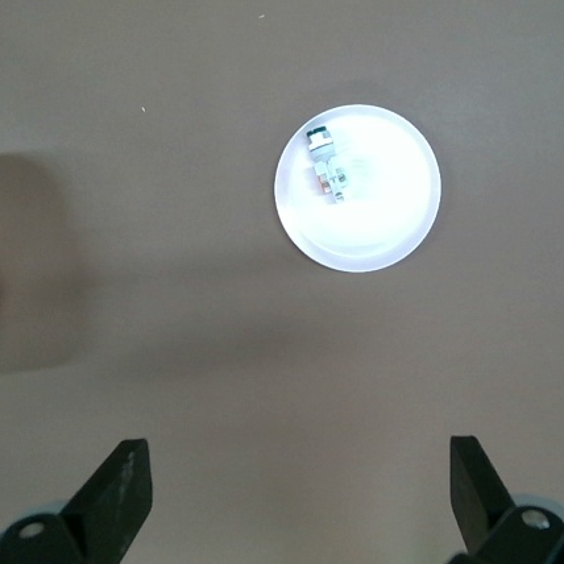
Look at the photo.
[request] The plate width? No need to be exact.
[reply] 19 cm
[request] In this picture, how far from the camera is the plate? No need to be exact.
[reply] 59 cm
